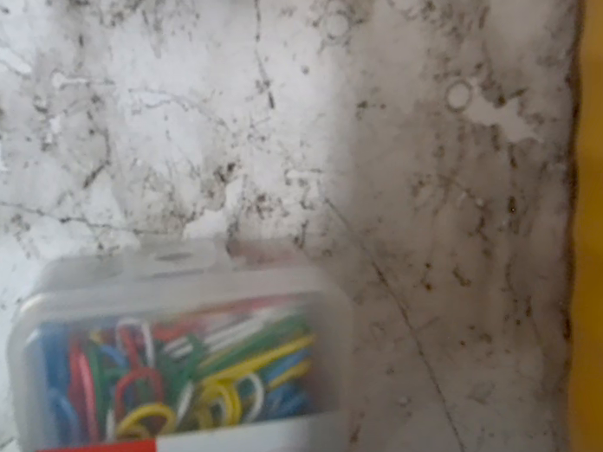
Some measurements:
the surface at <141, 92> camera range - 3.8 in
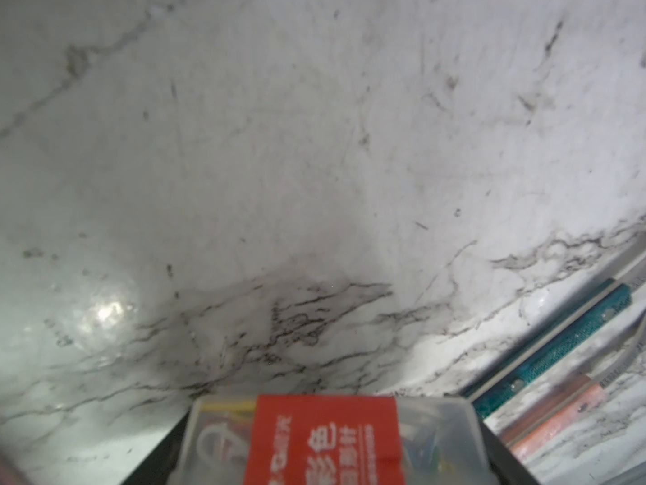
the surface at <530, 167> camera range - 3.5 in
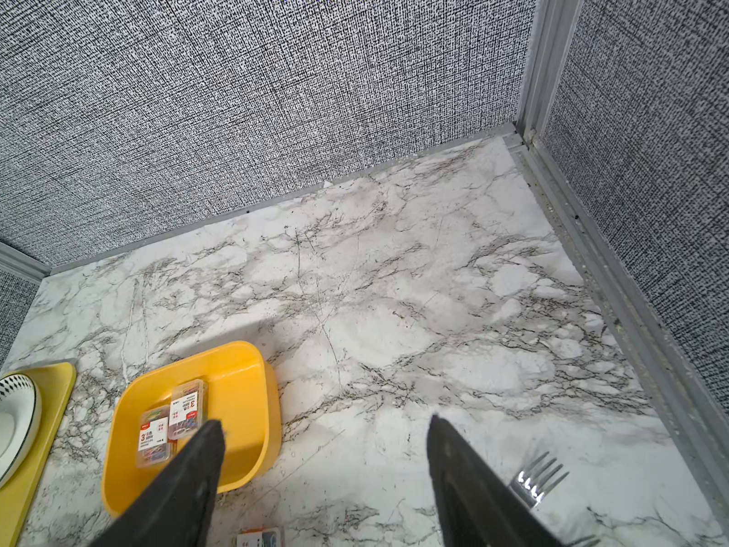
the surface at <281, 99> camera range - 19.7 in
